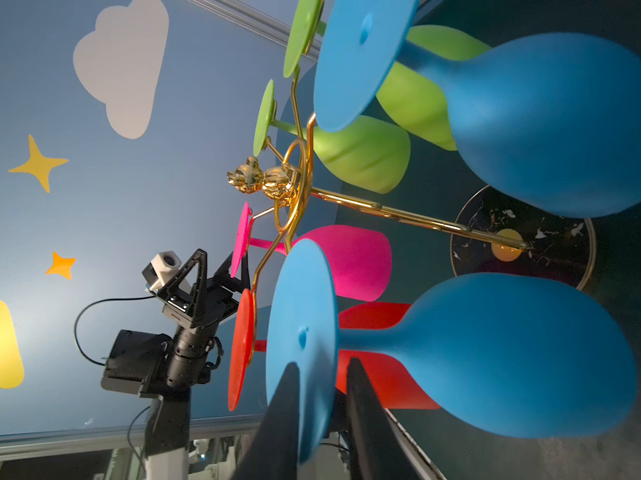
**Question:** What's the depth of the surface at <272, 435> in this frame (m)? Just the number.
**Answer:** 0.068

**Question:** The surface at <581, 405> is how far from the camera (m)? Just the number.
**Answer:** 0.125

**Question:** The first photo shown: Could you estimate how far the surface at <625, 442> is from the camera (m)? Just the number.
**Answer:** 0.238

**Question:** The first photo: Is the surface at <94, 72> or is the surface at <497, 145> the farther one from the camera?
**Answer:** surface at <94, 72>

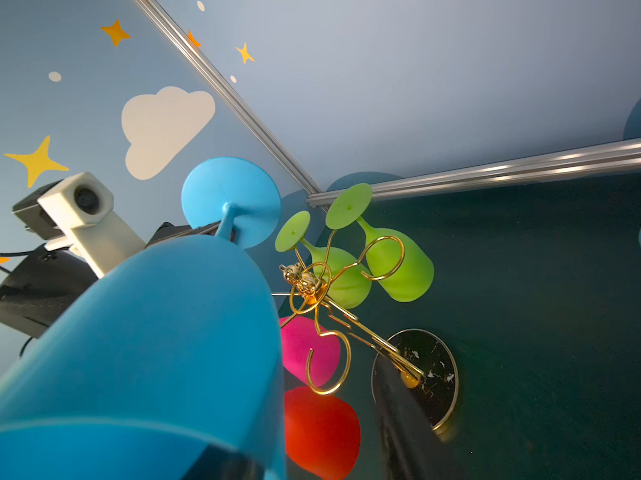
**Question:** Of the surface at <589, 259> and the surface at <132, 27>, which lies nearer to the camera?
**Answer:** surface at <589, 259>

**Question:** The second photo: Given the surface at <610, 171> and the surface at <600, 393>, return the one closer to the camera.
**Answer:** surface at <600, 393>

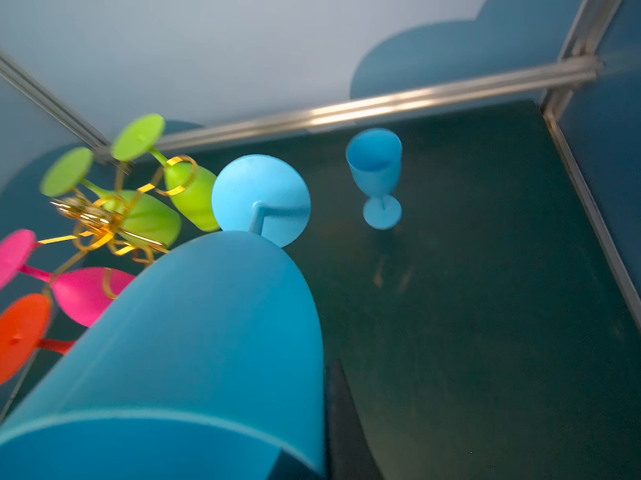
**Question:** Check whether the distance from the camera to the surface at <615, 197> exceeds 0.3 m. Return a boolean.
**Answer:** True

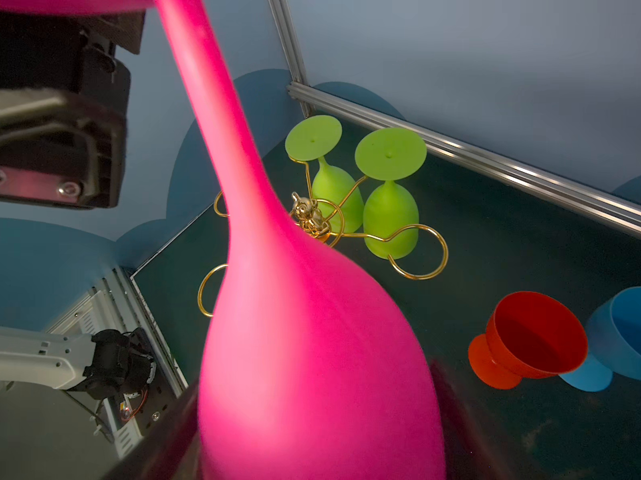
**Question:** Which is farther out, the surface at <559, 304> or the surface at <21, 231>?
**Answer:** surface at <21, 231>

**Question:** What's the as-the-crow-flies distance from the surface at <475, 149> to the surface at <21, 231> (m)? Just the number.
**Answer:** 0.962

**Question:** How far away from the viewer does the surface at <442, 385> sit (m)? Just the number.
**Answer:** 0.090

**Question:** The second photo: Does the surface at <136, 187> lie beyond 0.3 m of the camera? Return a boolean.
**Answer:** True

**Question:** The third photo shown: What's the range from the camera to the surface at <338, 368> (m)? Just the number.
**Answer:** 0.084

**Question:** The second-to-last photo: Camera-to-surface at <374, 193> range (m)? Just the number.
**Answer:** 0.434

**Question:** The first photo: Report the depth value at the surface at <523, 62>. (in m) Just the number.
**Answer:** 0.108

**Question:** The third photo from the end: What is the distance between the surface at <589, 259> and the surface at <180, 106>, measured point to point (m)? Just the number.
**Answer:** 0.952

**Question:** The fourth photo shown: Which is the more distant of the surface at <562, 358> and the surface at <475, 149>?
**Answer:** surface at <475, 149>

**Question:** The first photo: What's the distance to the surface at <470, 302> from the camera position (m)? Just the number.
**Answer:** 0.134

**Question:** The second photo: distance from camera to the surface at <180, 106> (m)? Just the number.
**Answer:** 0.740

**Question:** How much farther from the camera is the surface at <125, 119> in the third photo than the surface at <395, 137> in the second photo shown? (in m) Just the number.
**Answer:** 0.098

